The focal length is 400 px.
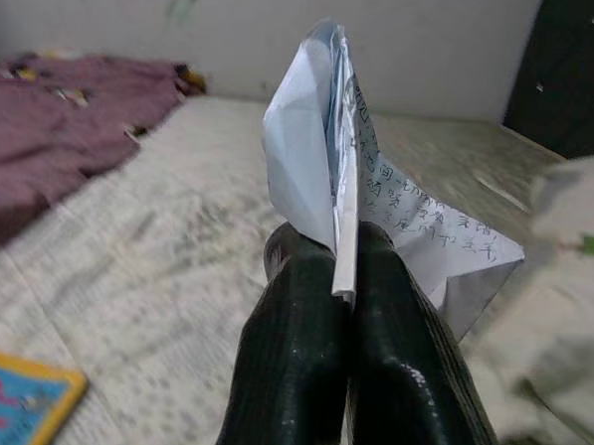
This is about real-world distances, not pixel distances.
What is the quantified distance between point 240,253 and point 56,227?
0.252 m

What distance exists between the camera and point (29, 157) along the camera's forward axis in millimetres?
693

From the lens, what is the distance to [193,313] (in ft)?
1.369

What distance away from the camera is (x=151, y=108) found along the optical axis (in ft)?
3.498

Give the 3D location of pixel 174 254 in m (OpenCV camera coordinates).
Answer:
(-0.155, 0.041, 0.511)

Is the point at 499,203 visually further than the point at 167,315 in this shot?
Yes

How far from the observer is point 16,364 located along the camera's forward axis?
32.8 centimetres

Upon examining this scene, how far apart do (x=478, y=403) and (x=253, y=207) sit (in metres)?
0.605

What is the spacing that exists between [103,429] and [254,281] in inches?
8.49

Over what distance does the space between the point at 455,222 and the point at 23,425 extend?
32.8cm

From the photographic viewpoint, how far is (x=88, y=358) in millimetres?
356

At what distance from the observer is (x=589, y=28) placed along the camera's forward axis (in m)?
1.042

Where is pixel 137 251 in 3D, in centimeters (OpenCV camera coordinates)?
(-20.1, 3.7, 51.0)

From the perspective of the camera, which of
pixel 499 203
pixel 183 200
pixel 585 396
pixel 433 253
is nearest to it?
pixel 433 253

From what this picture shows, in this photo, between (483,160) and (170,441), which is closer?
(170,441)

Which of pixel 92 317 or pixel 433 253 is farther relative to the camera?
pixel 92 317

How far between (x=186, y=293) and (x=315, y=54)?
395 millimetres

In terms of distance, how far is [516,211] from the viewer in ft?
2.488

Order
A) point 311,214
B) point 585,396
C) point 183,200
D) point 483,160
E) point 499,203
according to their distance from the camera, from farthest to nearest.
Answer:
point 483,160 → point 499,203 → point 183,200 → point 585,396 → point 311,214

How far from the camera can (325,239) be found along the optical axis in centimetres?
7.6

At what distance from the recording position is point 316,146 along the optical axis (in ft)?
0.277

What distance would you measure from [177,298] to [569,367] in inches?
14.02

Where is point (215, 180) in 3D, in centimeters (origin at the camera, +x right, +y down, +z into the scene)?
(-14.9, -7.6, 73.4)
